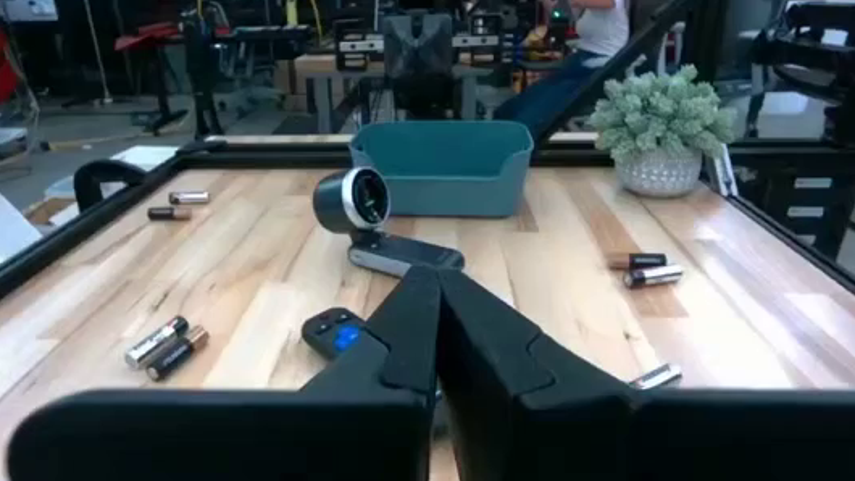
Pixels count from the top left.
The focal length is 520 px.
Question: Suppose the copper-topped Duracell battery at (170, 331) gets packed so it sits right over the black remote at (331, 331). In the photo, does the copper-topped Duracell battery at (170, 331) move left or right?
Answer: right

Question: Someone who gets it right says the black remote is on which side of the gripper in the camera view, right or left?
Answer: left

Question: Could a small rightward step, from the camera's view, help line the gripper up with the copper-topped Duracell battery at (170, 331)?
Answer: no

